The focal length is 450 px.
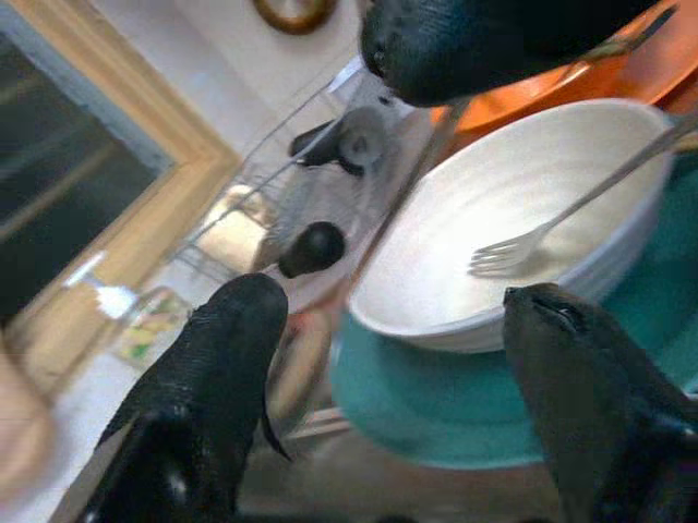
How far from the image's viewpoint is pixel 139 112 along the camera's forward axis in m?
0.665

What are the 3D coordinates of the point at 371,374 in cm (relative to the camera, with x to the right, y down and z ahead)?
(1.0, 6.3, 25.5)

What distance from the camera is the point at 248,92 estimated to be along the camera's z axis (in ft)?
2.602

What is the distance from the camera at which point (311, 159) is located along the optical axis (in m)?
0.611

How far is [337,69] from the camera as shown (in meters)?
0.762

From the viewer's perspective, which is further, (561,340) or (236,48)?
(236,48)

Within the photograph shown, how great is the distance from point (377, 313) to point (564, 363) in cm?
15.8

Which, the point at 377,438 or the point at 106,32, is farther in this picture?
the point at 106,32

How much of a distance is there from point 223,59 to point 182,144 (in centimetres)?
19.3

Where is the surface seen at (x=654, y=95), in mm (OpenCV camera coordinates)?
(198, -113, 288)

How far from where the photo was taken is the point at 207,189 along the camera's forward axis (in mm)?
658

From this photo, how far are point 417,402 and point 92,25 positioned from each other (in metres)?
0.683

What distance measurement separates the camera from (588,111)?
0.212m

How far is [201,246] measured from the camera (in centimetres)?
51.4

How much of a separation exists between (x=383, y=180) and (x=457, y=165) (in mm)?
240

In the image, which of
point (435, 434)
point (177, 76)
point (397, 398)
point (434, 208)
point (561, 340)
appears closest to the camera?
point (561, 340)

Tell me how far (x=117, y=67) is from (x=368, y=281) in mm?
590

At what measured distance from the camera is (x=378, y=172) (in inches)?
20.57

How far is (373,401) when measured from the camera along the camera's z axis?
23.4cm

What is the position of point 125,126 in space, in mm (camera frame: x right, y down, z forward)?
(-345, -211, 663)

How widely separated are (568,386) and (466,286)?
191 millimetres

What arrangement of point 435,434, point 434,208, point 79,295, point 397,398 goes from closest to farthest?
point 435,434 → point 397,398 → point 434,208 → point 79,295

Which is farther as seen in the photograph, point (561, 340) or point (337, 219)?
point (337, 219)
